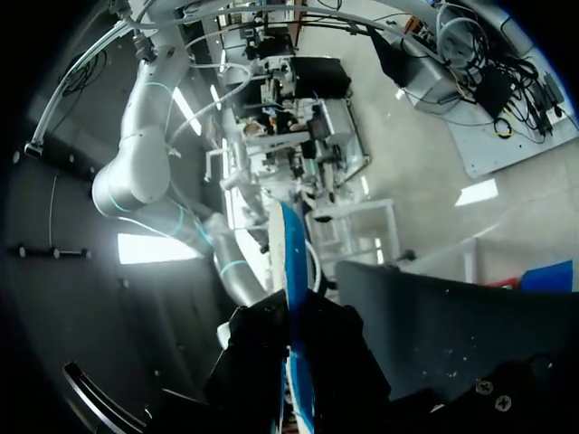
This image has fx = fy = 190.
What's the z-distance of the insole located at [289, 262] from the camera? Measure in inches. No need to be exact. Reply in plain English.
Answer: The camera sees the insole located at [289, 262] at a depth of 4in.
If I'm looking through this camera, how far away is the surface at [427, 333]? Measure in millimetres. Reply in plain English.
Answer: The distance between the lens and the surface at [427, 333] is 184mm.
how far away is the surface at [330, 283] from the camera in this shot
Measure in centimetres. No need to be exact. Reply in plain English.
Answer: Seen from the camera, the surface at [330, 283] lies at a depth of 126cm.
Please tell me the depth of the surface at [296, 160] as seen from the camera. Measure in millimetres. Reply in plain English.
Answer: The surface at [296, 160] lies at roughly 3794mm from the camera.
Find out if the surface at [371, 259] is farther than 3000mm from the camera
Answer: No
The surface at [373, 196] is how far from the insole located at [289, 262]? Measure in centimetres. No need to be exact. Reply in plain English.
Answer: As the crow flies, the insole located at [289, 262] to the surface at [373, 196] is 172cm.
